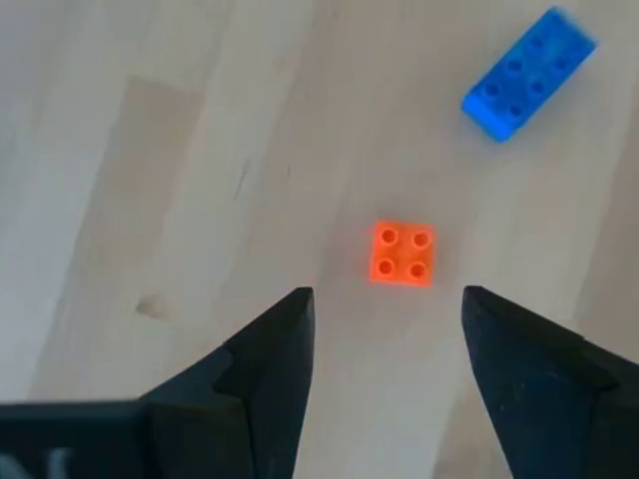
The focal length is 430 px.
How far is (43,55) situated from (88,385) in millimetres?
196

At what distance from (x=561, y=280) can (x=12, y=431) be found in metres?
0.25

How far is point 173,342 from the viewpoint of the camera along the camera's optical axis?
0.828ft

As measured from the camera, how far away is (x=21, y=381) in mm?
263

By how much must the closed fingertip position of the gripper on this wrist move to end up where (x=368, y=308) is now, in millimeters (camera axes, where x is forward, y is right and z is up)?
(132, 8, -20)

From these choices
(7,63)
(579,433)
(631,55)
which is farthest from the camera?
(7,63)

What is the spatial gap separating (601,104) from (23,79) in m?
0.34

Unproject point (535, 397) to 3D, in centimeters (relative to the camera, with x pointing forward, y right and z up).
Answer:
(7.4, 3.9, -2.8)

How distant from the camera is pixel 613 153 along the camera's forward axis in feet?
0.74

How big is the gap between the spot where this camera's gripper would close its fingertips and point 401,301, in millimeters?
133

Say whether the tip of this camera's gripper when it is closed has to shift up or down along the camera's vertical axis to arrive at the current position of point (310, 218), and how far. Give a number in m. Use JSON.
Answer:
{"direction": "up", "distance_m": 0.030}

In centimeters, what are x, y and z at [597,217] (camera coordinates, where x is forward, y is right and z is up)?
(22.5, 15.3, 1.2)

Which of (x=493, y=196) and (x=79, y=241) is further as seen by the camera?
(x=79, y=241)

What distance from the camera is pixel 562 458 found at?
0.218ft

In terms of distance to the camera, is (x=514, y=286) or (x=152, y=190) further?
(x=152, y=190)

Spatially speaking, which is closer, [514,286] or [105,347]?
[514,286]

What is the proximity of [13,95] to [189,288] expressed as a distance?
15.7 centimetres

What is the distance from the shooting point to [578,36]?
0.21 m

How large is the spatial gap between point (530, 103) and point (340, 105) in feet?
0.33

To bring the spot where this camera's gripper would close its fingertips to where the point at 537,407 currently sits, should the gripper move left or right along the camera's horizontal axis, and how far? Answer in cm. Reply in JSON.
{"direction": "right", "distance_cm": 2.0}

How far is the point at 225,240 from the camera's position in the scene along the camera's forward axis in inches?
9.86

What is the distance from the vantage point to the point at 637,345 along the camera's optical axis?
22.1 centimetres

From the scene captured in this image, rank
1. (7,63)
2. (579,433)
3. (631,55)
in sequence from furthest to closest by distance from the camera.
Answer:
(7,63)
(631,55)
(579,433)

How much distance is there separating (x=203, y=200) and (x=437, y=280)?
14.0 centimetres

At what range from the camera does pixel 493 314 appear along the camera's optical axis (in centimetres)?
8.8

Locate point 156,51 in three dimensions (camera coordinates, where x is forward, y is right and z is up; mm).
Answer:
(259, -95, 110)

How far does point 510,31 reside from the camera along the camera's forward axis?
0.768 feet
